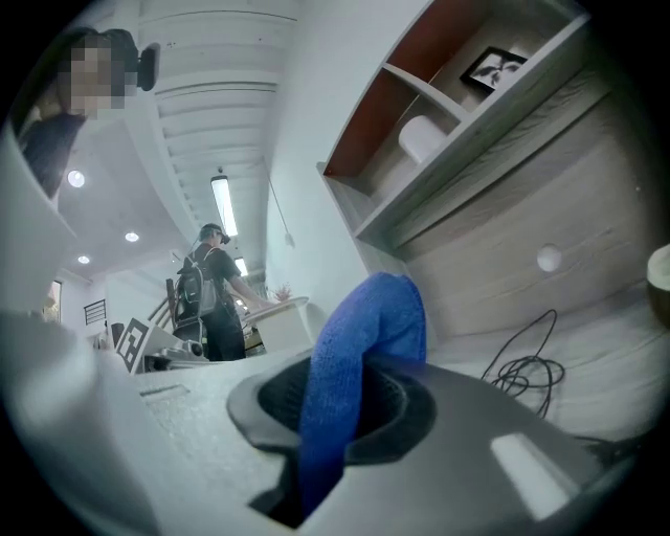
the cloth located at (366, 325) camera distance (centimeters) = 8.1
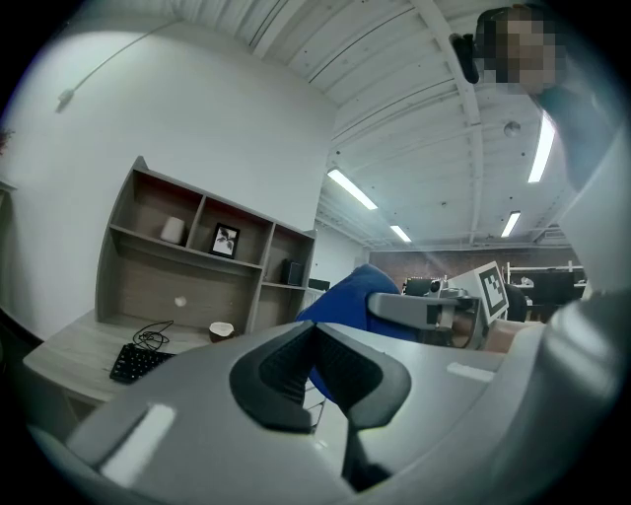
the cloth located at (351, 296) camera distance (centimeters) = 15.3
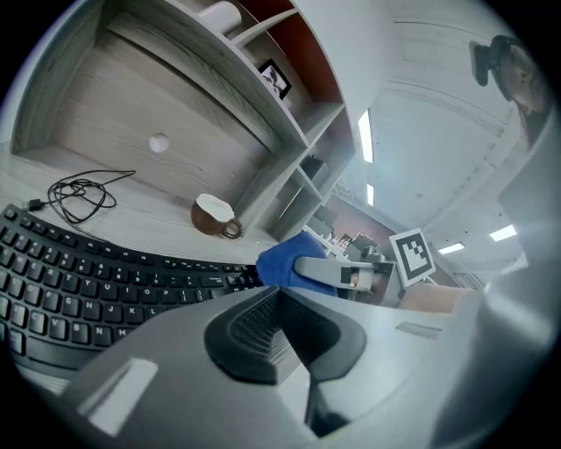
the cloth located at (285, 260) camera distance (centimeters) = 18.1
